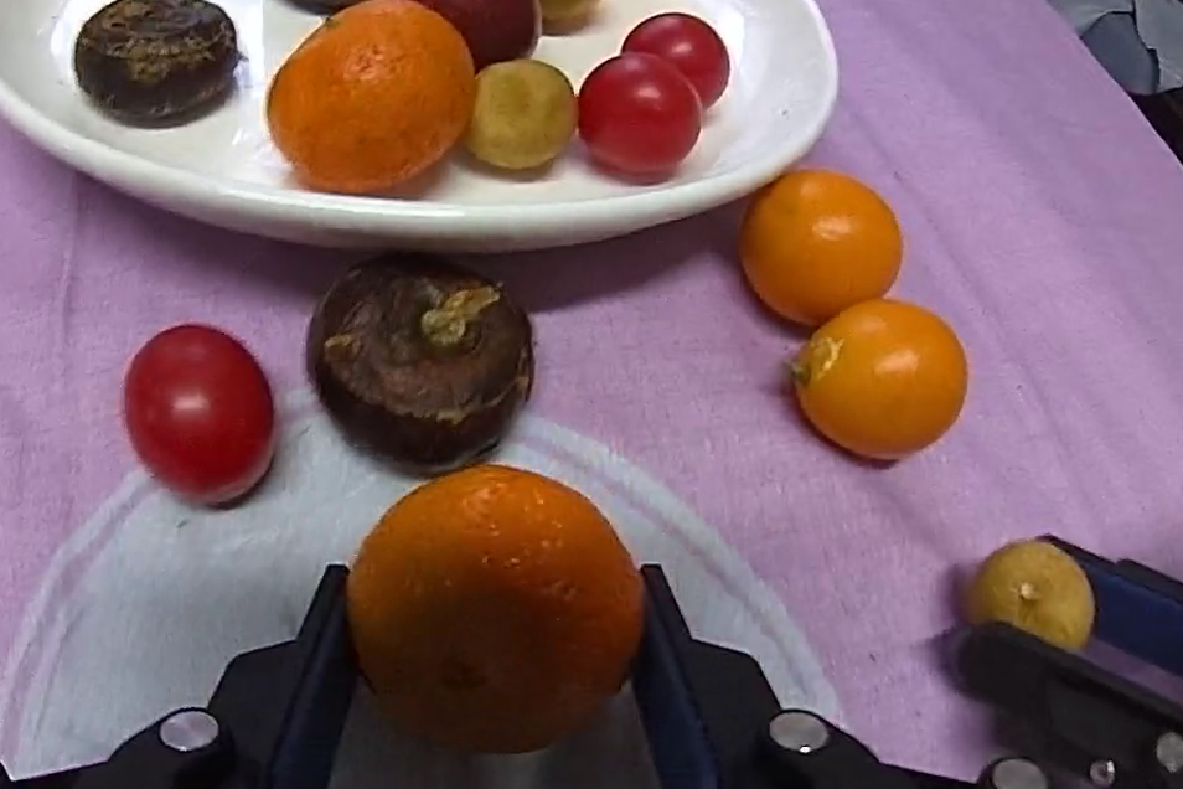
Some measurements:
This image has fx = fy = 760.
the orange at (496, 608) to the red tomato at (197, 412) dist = 2 in
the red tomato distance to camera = 5 in
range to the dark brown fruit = 5 in
